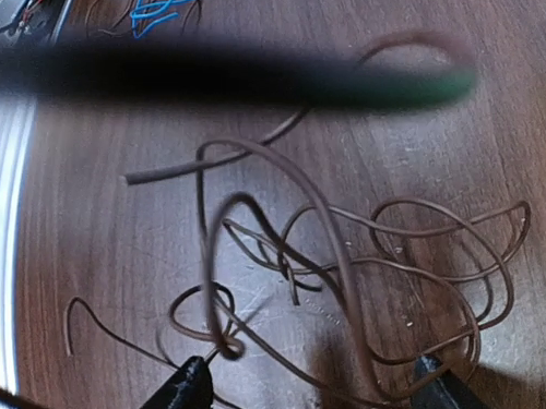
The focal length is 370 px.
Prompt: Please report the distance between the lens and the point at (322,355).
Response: 0.123 m or so.

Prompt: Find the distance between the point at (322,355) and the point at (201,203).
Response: approx 0.081 m

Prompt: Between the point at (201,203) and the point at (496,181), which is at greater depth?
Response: The farther one is the point at (201,203).

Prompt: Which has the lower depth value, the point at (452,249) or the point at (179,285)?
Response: The closer one is the point at (452,249).

